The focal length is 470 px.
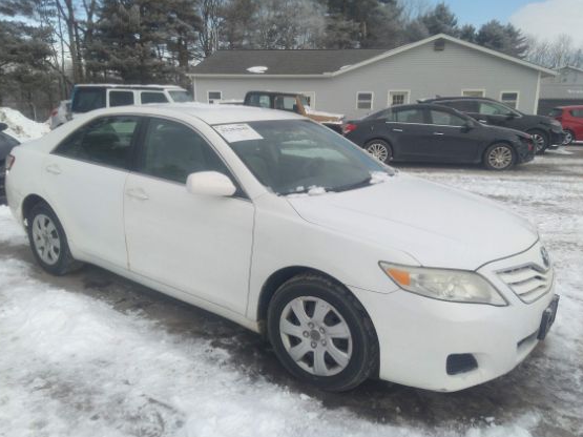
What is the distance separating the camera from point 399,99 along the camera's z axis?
22.6 metres

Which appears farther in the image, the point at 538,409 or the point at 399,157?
the point at 399,157

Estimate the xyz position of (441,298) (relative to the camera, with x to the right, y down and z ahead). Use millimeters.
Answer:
(733, 392, 2315)

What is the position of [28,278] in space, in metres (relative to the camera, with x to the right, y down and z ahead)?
(-2.35, 0.54, 4.25)

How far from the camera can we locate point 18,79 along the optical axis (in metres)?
25.8

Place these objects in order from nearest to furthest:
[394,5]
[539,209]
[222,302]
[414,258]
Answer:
[414,258]
[222,302]
[539,209]
[394,5]

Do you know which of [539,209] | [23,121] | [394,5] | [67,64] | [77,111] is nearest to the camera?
[539,209]

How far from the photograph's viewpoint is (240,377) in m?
2.86

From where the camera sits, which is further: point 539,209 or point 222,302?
point 539,209

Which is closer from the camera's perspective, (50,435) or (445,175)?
(50,435)

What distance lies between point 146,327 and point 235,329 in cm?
64

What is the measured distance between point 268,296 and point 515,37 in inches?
2229

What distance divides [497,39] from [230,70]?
31144mm

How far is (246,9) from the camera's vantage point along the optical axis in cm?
3891

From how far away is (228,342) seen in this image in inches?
128

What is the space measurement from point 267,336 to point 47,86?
28.7m

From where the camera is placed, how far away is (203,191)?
112 inches

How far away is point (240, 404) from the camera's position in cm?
260

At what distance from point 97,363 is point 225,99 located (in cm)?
2233

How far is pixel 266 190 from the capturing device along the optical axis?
289 centimetres

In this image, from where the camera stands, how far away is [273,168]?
10.4 feet

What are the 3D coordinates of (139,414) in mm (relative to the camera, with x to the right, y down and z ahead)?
(-811, 1043, 2532)

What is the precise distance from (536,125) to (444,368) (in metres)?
13.6
